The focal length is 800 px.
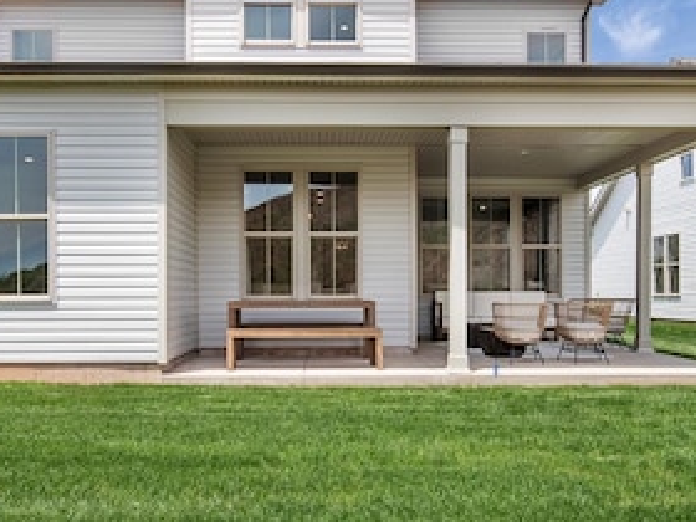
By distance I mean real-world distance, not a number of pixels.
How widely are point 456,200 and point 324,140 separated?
2.79 meters

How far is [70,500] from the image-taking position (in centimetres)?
499

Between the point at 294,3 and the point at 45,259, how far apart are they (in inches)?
214

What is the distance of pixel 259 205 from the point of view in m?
11.9

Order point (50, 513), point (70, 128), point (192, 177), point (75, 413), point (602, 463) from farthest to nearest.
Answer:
point (192, 177), point (70, 128), point (75, 413), point (602, 463), point (50, 513)

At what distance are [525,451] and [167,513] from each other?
299 centimetres

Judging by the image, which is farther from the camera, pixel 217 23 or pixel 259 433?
pixel 217 23

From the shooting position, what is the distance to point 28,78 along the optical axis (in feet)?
28.8

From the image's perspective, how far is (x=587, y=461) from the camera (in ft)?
20.5

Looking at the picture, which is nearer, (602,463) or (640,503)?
(640,503)

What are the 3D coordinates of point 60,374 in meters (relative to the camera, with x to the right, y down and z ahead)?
(-3.36, 1.31, 9.18)

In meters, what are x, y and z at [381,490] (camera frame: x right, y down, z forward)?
(0.20, 1.48, 5.33)

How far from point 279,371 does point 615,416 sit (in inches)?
151

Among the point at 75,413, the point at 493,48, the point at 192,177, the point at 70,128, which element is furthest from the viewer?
the point at 493,48

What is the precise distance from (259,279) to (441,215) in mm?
4353

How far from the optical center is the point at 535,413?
7.98m

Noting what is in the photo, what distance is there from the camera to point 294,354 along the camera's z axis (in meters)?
11.7

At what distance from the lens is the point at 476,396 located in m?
8.87

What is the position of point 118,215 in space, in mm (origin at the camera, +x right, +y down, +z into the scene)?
(-2725, -549, 9212)

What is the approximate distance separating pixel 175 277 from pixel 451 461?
201 inches

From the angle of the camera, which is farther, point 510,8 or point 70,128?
point 510,8

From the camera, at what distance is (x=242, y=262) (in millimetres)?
11865

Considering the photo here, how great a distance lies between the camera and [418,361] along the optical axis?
10.9m
